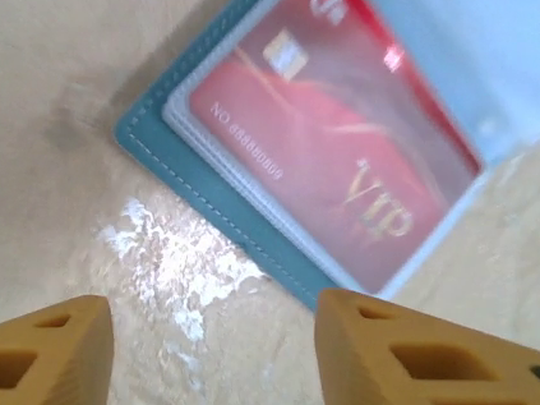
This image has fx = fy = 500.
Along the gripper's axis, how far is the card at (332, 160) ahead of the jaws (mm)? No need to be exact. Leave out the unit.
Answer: 49
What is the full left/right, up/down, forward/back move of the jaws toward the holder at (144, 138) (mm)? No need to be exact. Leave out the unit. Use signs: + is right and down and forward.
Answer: -16, -15, 43
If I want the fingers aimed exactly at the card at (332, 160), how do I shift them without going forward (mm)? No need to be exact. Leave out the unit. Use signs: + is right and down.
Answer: 33, -6
